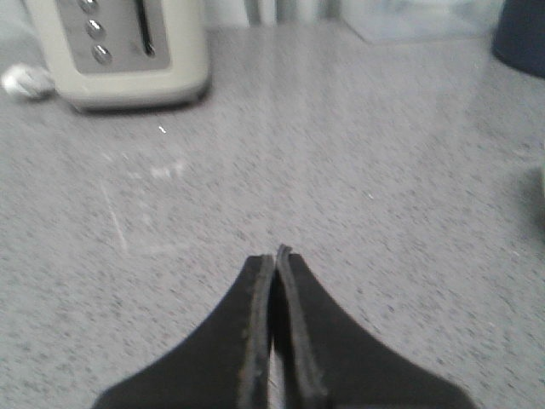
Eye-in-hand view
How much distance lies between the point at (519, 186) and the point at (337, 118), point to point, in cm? About 16.8 cm apart.
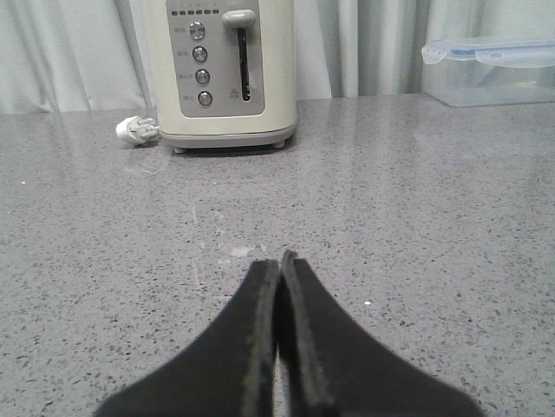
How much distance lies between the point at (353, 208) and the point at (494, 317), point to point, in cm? About 13.5 cm apart.
